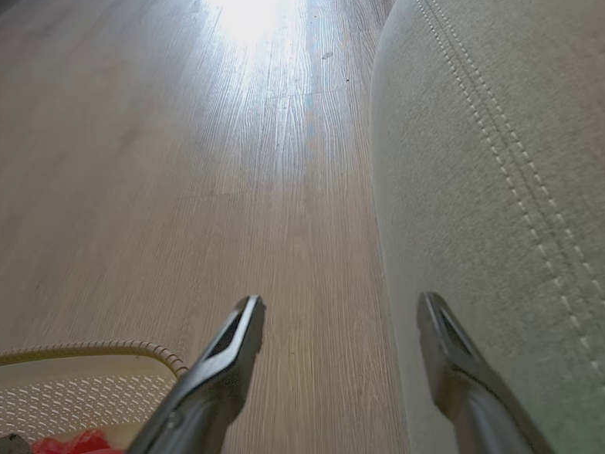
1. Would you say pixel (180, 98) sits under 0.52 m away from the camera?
no
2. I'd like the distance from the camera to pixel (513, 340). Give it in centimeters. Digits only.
13.1
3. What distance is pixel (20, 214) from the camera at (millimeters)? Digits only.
724
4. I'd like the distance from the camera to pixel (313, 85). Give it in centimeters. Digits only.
87.5
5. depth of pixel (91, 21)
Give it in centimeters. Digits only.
137.5
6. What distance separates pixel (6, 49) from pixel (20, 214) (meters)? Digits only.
0.928
